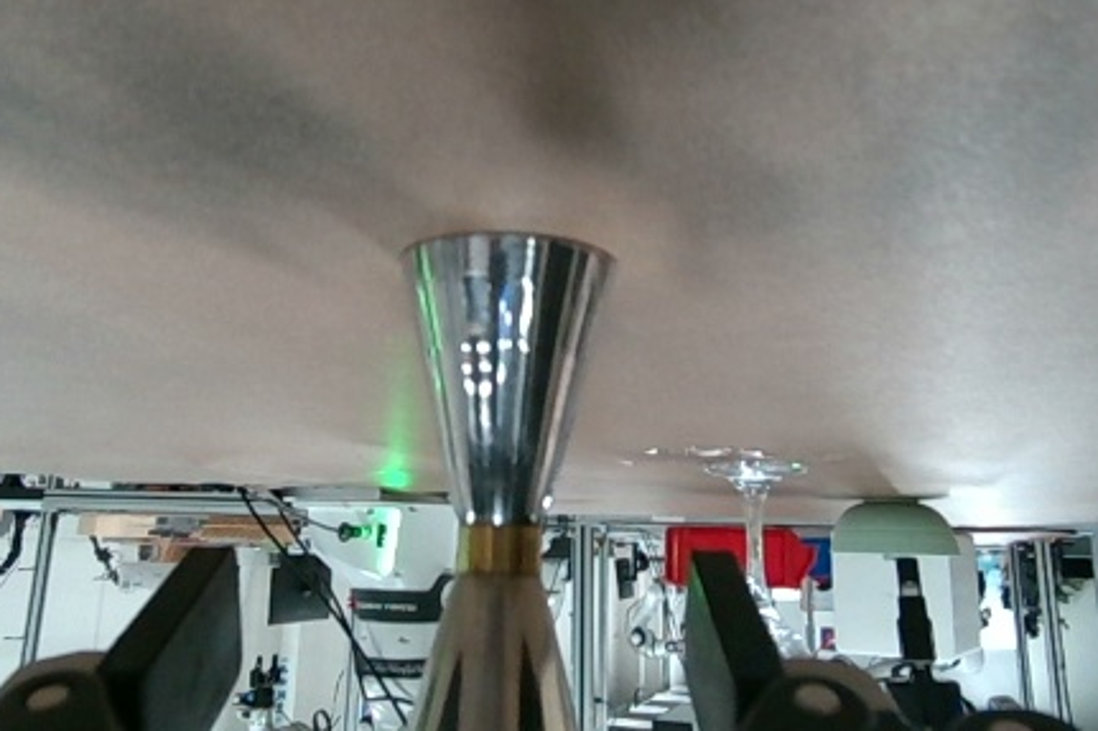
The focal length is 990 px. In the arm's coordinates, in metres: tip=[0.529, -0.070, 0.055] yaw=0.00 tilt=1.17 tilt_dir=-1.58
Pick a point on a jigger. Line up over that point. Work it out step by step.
Jigger: at (503, 370)
Going straight down, the gripper lands at: (460, 626)
Gap right in the picture ≈ 0.006 m
Gap up in the picture ≈ 0.002 m
Picture right, in the arm's axes = (cos(yaw), sin(yaw)) = (cos(0.00), sin(0.00)) = (1.000, 0.000)
Picture up, in the arm's axes = (-sin(yaw), cos(yaw)) = (0.000, 1.000)
Move = gap right · picture right + gap up · picture up = 0.006 · (1.000, 0.000) + 0.002 · (0.000, 1.000) = (0.006, 0.002) m
Goal = tip + move = (0.529, -0.070) + (0.006, 0.002) = (0.535, -0.068) m
Distance to move = √(0.006² + 0.002²) = 0.006 m
Lined up before the move (within 0.02 m)? 0.006 < 0.02, so yes
